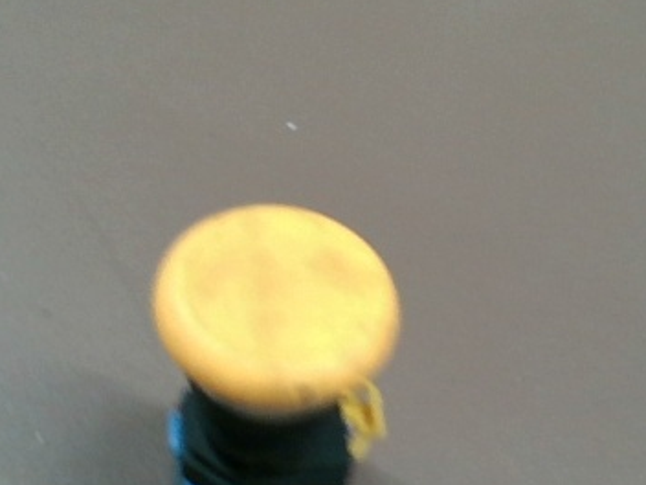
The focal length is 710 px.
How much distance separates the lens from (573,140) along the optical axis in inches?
10.61

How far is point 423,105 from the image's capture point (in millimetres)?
273

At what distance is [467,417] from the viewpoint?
184 mm

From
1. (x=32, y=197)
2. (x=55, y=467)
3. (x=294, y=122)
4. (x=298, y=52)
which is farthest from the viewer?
(x=298, y=52)

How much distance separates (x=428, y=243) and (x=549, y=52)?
13.2 centimetres

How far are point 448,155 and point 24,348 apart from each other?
0.153 meters

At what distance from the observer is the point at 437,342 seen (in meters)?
0.199

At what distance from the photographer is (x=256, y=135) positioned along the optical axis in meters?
0.251

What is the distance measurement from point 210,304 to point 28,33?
0.214 m

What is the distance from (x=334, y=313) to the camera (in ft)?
0.345

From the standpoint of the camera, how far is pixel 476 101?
0.279 m

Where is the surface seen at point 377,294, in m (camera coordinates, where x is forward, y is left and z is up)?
(0.109, -0.008, -0.008)

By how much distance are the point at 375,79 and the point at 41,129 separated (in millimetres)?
123

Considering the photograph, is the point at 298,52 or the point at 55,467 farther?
the point at 298,52

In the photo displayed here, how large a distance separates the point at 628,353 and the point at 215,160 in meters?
0.143

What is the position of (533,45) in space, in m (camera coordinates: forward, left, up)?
(0.311, -0.090, 0.084)

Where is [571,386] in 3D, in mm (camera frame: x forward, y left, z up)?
(194, -69, -40)

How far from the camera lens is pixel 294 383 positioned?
98mm

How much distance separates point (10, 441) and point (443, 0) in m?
0.257

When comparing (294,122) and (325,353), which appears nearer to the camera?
(325,353)

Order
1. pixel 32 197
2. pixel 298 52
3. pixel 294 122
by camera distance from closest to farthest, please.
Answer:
pixel 32 197 < pixel 294 122 < pixel 298 52

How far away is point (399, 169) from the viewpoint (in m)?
0.247
